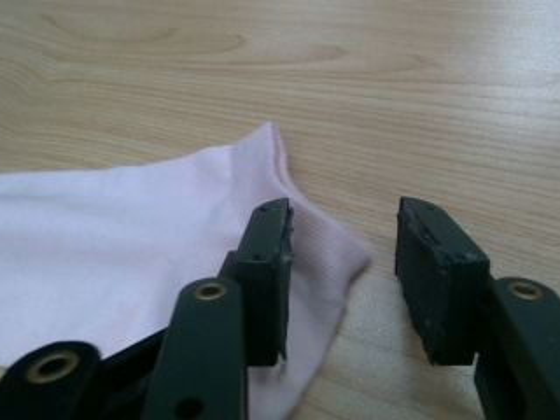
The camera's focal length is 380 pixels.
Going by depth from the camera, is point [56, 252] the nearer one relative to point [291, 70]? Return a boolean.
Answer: true
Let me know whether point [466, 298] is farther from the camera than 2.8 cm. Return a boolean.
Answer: true
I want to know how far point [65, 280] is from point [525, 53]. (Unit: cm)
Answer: From point [65, 280] to point [525, 53] it is 18.6 cm.
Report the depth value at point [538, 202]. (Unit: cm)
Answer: From the look of it, point [538, 202] is 10.8 cm from the camera.
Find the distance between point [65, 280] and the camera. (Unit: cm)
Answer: The depth of point [65, 280] is 13.2 cm.
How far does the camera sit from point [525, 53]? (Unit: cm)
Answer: The photo places point [525, 53] at a depth of 13.9 cm.
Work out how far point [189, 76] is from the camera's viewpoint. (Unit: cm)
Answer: In this image, the depth of point [189, 76] is roughly 17.6 cm.
